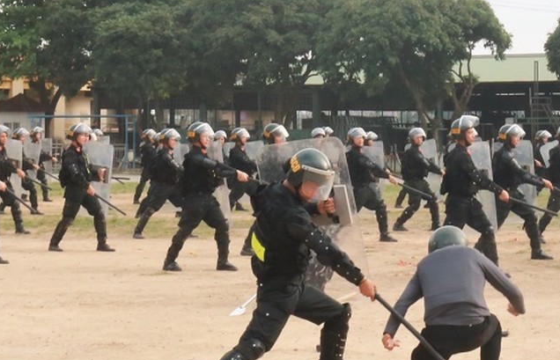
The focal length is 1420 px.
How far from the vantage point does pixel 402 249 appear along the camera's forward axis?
63.2 feet

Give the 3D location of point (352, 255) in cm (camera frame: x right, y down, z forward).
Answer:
(47, 49, 920)

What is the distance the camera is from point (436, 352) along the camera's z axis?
25.5 ft

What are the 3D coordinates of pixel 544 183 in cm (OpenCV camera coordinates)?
(332, 5, 1768)

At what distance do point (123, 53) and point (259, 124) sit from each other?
638 cm

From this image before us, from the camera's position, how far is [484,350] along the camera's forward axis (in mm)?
8062

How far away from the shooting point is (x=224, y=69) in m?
46.6

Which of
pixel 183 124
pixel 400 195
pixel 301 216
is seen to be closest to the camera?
pixel 301 216

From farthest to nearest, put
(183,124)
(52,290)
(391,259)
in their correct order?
(183,124), (391,259), (52,290)

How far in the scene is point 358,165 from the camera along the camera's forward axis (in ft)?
66.5

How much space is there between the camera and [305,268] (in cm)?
827

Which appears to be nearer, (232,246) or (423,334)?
(423,334)

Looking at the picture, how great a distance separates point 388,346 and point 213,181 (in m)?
8.41

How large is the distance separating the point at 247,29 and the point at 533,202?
24866 millimetres

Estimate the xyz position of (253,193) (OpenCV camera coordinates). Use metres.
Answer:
(-0.15, 0.08, 8.18)

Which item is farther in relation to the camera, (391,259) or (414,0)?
(414,0)

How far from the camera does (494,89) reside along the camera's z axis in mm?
52056

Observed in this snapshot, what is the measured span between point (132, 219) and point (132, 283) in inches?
409

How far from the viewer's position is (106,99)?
56.4 meters

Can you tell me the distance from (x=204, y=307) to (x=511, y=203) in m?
5.62

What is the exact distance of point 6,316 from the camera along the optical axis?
12.4 meters

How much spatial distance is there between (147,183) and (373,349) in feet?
79.7

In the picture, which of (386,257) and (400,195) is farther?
(400,195)
